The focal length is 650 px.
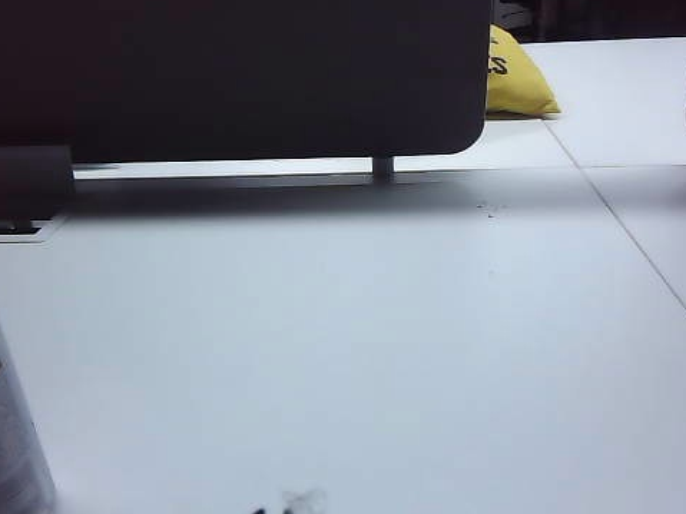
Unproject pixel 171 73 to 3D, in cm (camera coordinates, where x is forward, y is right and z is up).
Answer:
(62.1, -16.4, 17.5)

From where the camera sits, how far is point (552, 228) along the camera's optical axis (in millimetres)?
555

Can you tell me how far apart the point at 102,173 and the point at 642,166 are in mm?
578

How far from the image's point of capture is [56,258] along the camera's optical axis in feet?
1.783

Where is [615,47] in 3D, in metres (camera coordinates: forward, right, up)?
(1.246, 0.514, 0.396)

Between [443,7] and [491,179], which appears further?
[491,179]

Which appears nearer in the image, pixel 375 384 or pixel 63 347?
pixel 375 384

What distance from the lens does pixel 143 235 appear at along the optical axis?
0.578 meters

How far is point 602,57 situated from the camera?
117.0 cm

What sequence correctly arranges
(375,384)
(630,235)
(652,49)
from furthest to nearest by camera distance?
(652,49) > (630,235) > (375,384)

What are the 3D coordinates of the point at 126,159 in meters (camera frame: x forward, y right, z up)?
(0.666, -0.221, 0.100)

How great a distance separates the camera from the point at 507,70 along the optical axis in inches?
34.40

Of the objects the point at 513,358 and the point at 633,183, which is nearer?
the point at 513,358

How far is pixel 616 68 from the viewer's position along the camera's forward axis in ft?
3.579

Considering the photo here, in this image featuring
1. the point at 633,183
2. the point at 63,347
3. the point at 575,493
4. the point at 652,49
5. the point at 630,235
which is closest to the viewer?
the point at 575,493

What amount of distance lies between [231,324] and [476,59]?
0.344 m

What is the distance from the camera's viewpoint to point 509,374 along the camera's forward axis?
0.381 m

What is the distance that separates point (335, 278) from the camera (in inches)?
19.37

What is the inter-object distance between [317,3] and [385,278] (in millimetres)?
267

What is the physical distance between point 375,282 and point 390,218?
0.391 ft

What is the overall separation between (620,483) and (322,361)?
175mm

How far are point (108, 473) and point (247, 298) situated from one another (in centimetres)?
17.2

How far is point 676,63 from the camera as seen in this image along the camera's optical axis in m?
1.093
